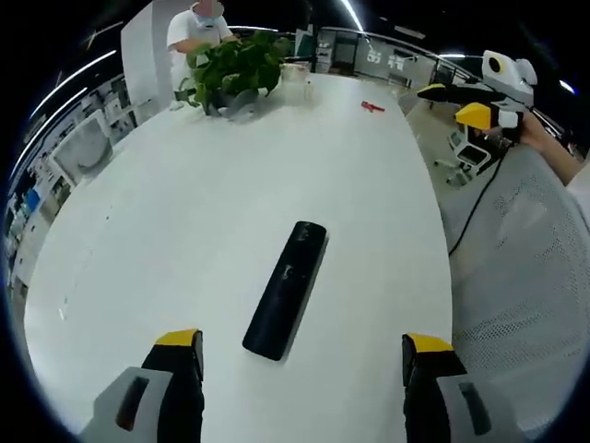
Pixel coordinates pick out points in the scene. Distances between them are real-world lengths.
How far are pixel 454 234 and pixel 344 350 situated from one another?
243 millimetres

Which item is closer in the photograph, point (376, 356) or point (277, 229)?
point (376, 356)

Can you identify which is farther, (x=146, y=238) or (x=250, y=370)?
(x=146, y=238)

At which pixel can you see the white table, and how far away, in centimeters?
[203,203], 25.9 centimeters

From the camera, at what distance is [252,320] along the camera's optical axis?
16.6cm

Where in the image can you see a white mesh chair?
[525, 277]

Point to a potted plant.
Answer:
(235, 69)

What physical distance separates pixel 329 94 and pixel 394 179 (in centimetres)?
57.5

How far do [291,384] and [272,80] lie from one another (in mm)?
716

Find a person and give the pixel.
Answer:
(199, 32)

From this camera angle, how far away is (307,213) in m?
0.253

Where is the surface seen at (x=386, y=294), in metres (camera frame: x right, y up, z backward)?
(0.090, -0.063, -0.193)

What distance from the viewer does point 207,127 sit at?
0.421 meters

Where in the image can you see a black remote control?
[286,287]

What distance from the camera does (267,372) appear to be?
0.145m

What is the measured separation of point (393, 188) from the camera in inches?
11.59

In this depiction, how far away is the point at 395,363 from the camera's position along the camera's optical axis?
0.150 metres

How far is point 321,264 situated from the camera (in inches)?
8.38

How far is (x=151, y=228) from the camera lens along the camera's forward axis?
0.754ft

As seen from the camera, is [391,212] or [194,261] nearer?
[194,261]

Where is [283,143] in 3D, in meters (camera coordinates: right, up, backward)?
(-0.043, 0.189, -0.358)

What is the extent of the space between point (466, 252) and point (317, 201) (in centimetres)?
23.6
